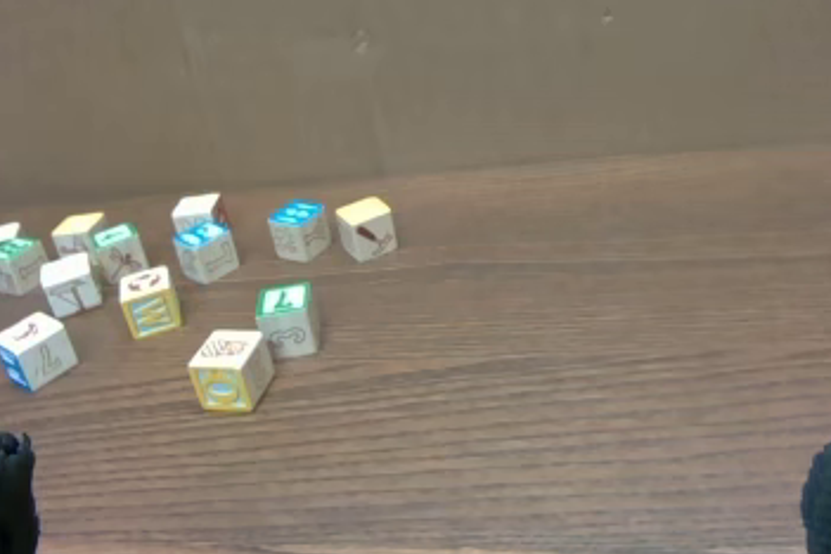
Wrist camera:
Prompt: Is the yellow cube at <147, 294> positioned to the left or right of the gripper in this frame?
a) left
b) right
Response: a

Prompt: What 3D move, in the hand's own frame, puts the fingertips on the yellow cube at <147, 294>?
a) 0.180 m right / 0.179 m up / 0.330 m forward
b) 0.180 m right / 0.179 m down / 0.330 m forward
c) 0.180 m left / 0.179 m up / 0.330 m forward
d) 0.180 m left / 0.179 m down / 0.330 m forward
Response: d

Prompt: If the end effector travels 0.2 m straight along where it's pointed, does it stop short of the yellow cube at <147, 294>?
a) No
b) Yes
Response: b

